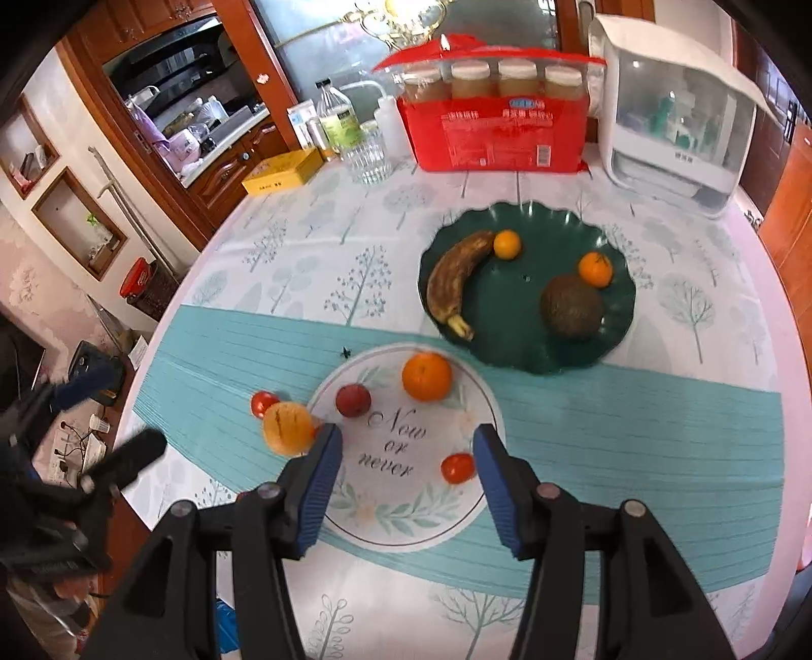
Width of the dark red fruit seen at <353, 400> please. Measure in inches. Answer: ~1.4 inches
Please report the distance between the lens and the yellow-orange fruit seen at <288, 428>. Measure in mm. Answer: ~257 millimetres
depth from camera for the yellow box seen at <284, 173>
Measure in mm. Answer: ~539 millimetres
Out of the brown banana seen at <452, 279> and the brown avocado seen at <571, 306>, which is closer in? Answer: the brown avocado
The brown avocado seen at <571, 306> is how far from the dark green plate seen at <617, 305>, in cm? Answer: ~8.0 centimetres
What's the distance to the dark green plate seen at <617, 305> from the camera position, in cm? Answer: ~26.4 centimetres
